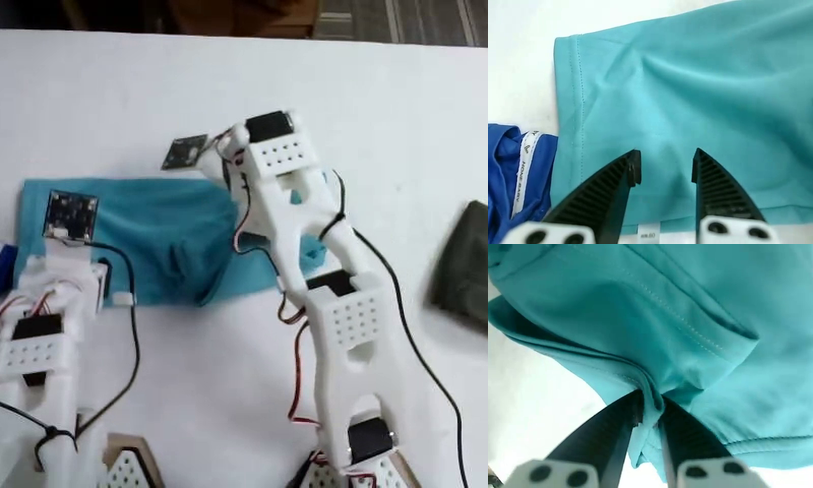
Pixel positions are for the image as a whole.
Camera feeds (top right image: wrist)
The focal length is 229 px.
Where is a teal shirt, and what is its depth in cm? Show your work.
Position in the image: (701, 86)
Edge pixels: (681, 14), (681, 231)
Size in the image = 231 − 14 = 217 px
Actual size ≈ 15.9 cm
Distance = focal length × actual size ÷ size in the image = 229 × 15.9 ÷ 217 = 16.8 cm
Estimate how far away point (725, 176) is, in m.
0.10
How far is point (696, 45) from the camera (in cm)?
17.4
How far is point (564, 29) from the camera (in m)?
0.21
